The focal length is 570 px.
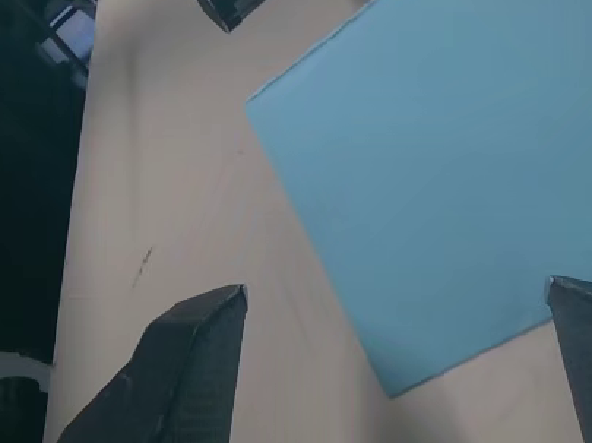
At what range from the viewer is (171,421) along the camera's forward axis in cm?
6.5

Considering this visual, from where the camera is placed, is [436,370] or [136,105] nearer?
[436,370]

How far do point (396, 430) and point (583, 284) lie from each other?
5.3 centimetres

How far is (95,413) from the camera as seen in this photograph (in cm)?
6.7

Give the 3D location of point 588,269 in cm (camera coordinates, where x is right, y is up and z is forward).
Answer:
(5.5, -0.9, 10.3)

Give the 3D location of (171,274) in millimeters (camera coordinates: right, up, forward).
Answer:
(-38, -17, 183)

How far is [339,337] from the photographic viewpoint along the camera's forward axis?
0.13 meters

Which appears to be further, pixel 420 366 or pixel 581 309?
pixel 420 366

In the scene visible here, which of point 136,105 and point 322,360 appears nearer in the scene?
point 322,360

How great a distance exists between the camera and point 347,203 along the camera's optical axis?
135mm

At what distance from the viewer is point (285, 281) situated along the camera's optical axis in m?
0.14

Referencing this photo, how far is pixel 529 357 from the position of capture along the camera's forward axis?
107 millimetres

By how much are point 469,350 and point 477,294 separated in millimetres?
11

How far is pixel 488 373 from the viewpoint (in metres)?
0.11

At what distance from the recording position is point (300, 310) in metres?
0.14
